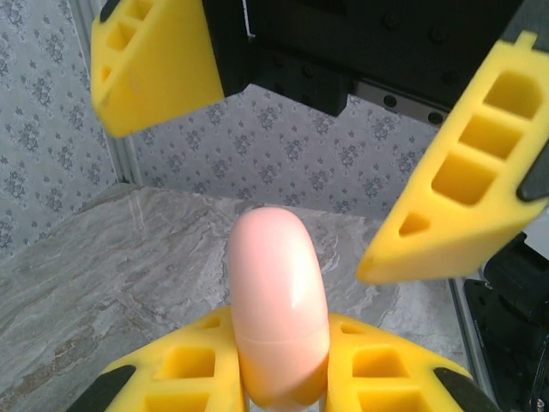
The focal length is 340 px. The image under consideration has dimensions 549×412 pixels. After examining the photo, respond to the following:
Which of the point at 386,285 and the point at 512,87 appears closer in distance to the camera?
the point at 512,87

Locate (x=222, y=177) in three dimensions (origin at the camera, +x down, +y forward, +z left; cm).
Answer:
(-6.9, 79.8, 13.3)

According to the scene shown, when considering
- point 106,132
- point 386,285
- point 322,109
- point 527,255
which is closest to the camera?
point 322,109

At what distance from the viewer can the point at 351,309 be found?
479mm

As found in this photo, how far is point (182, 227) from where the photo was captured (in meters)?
0.644

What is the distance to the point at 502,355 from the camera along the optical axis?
16.03 inches

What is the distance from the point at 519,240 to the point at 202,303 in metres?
0.405

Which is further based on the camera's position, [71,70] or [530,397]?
[71,70]

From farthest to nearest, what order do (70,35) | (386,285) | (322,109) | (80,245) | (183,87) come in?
(70,35) > (80,245) > (386,285) > (322,109) > (183,87)

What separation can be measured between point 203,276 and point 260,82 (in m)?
0.418

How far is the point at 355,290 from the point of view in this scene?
0.511 m

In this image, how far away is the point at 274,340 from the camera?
63 millimetres

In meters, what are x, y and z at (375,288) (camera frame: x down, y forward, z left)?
(0.126, 0.515, -0.148)

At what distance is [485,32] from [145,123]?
11.6 cm

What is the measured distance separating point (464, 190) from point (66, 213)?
78.0 centimetres

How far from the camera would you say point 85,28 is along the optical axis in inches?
25.98

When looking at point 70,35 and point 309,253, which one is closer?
point 309,253

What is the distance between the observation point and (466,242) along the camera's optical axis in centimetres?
7.2

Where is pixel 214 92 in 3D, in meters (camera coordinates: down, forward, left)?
(-0.052, 0.152, 0.029)

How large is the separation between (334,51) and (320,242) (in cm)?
49.2

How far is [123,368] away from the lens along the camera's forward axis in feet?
0.202

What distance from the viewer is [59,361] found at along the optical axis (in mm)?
406

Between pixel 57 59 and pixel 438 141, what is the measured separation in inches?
29.87
